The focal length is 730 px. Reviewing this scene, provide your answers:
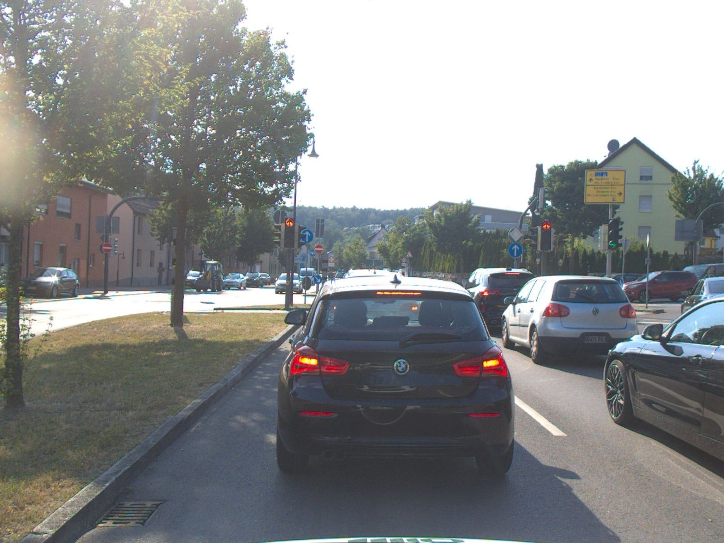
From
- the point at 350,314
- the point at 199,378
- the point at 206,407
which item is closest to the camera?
the point at 350,314

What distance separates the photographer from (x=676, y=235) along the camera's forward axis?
54.7 metres

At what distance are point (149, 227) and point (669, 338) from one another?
62403 millimetres

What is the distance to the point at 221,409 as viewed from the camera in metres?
7.99

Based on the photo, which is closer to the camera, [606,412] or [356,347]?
[356,347]

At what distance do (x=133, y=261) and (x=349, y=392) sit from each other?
59.6 meters

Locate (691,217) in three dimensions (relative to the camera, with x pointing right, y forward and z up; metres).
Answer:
(26.41, 58.32, 4.14)

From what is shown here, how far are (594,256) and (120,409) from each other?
5373 cm

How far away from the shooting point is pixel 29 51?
18.3 feet

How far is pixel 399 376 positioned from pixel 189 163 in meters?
11.2

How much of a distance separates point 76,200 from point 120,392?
45.7 m

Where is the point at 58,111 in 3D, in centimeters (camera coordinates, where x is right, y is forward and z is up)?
(-280, 675, 141)

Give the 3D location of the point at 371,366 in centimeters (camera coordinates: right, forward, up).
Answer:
(6, 487, -60)

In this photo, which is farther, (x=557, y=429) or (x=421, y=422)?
(x=557, y=429)

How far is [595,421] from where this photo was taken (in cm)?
761

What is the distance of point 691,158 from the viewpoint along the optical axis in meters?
59.2

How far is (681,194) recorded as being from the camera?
58129 millimetres

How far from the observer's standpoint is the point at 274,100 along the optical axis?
1548cm

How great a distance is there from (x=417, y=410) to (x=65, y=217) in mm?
48610

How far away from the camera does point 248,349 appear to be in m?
12.8

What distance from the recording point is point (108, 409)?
719cm

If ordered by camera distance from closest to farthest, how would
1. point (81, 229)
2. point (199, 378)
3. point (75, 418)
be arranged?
point (75, 418) < point (199, 378) < point (81, 229)

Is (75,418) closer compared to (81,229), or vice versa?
(75,418)
